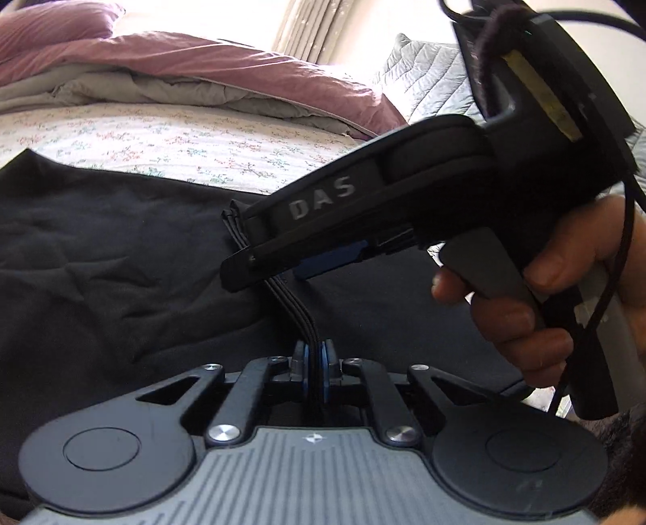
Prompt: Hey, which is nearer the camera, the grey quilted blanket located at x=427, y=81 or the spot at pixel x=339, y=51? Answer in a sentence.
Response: It's the grey quilted blanket located at x=427, y=81.

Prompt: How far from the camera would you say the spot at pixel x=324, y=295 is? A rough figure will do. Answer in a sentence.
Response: It's roughly 201 millimetres from the lens.

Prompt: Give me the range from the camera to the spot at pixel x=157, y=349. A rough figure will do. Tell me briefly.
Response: Roughly 128 millimetres.

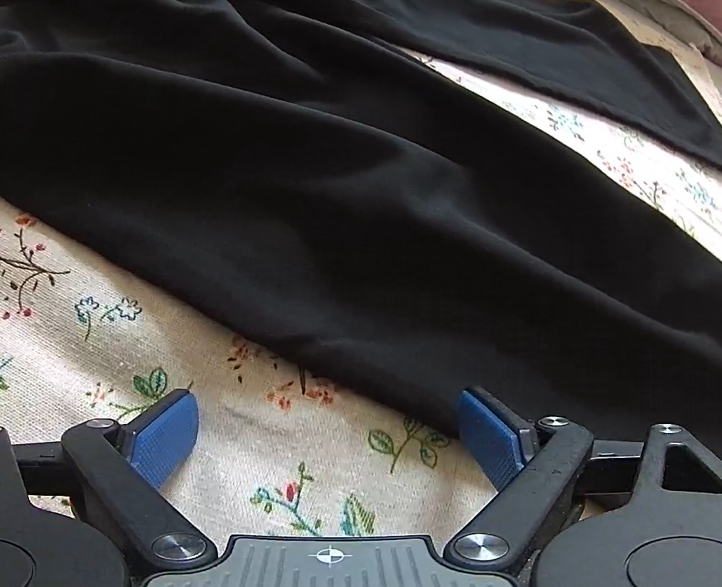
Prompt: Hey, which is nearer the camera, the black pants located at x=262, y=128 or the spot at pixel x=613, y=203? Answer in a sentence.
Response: It's the black pants located at x=262, y=128.

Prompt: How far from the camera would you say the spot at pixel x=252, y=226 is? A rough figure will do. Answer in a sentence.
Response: It's roughly 187 millimetres from the lens.

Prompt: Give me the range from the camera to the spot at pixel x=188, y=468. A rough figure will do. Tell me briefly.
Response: Roughly 140 millimetres.

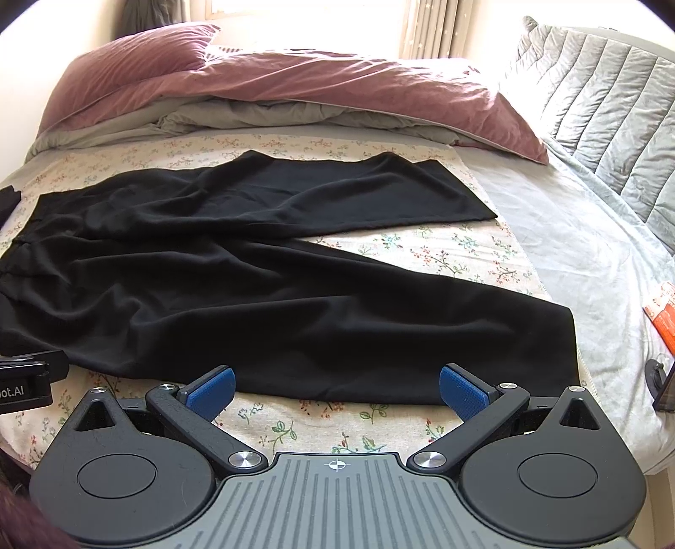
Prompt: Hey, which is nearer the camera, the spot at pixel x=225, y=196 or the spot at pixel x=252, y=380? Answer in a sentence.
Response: It's the spot at pixel x=252, y=380.

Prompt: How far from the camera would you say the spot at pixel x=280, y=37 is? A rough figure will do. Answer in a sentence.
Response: It's roughly 1817 millimetres from the lens.

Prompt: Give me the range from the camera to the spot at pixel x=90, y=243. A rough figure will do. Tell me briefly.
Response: Roughly 344 millimetres.

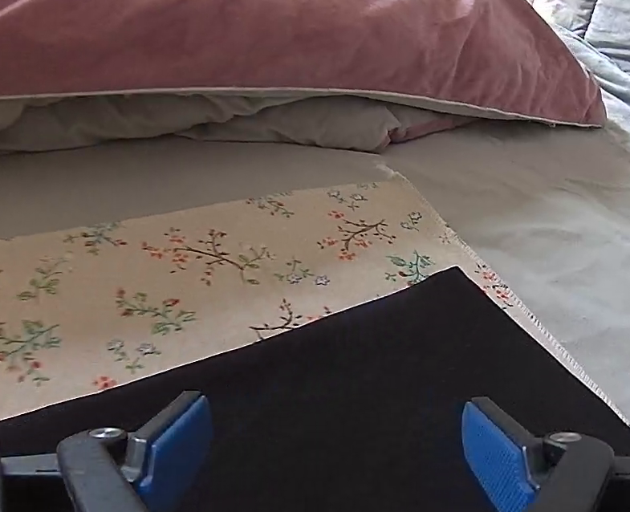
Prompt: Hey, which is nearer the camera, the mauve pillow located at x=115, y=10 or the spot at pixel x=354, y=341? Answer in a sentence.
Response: It's the spot at pixel x=354, y=341.

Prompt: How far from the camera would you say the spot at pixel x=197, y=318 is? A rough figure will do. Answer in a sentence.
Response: It's roughly 312 millimetres from the lens.

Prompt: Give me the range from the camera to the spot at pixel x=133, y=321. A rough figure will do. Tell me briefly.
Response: Roughly 304 millimetres.

